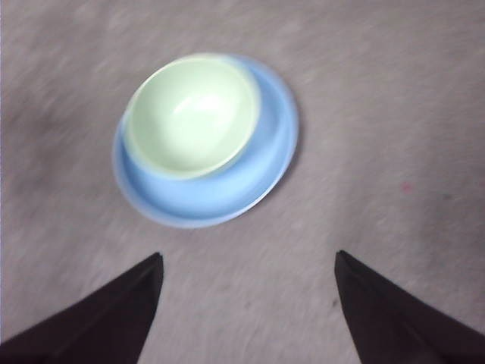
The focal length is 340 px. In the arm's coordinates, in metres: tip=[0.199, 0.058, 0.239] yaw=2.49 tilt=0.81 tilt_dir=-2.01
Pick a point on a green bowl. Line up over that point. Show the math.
Green bowl: at (192, 115)
Where the gripper would land: (297, 306)
Offset right in the image ≈ -0.110 m
Offset up in the image ≈ 0.208 m
Image right, in the arm's axes = (cos(yaw), sin(yaw)) = (cos(2.49), sin(2.49)) = (-0.795, 0.606)
Image up, in the arm's axes = (-sin(yaw), cos(yaw)) = (-0.606, -0.795)
Move = offset right × image right + offset up × image up = -0.110 × (-0.795, 0.606) + 0.208 × (-0.606, -0.795) = (-0.039, -0.232) m
New position = tip + move = (0.199, 0.058) + (-0.039, -0.232) = (0.160, -0.174) m
Length of the move = √((-0.039)² + (-0.232)²) = 0.235 m
Lined up before moving (within 0.02 m)? 0.235 ≥ 0.02, so no
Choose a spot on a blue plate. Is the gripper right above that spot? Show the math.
Blue plate: at (209, 200)
Where the gripper would land: (297, 306)
Offset right in the image ≈ -0.088 m
Offset up in the image ≈ 0.105 m
Image right, in the arm's axes = (cos(yaw), sin(yaw)) = (cos(2.49), sin(2.49)) = (-0.795, 0.606)
Image up, in the arm's axes = (-sin(yaw), cos(yaw)) = (-0.606, -0.795)
Move = offset right × image right + offset up × image up = -0.088 × (-0.795, 0.606) + 0.105 × (-0.606, -0.795) = (0.006, -0.137) m
New position = tip + move = (0.199, 0.058) + (0.006, -0.137) = (0.205, -0.079) m
Length of the move = √(0.006² + (-0.137)²) = 0.137 m
Lined up (within 0.02 m)? 0.137 ≥ 0.02, so no
